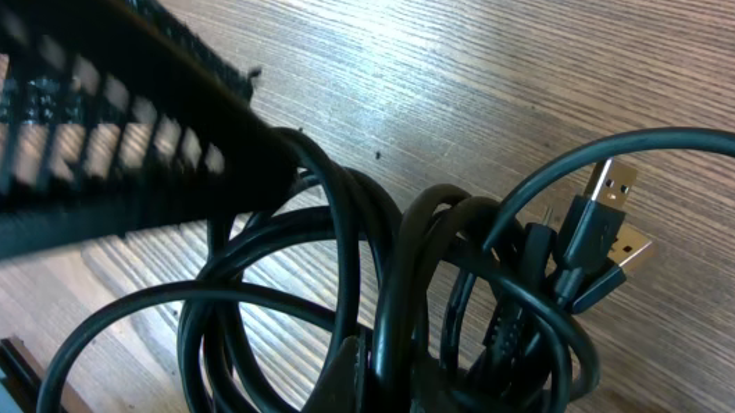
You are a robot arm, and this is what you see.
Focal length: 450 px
> What depth does the camera see pixel <111, 330> at, in centimetres? Tell me briefly.
Roughly 35.3 cm.
> What's the camera depth reading for pixel <542, 406>, in centimetres? Tell me briefly.
Close to 13.2 cm.
> Relative to the camera, is pixel <562, 4> nearer than pixel <712, 326>?
No
> For this image, determine the depth of pixel <527, 213>. (in centimetres) Answer in a sentence.
Its depth is about 21.6 cm.
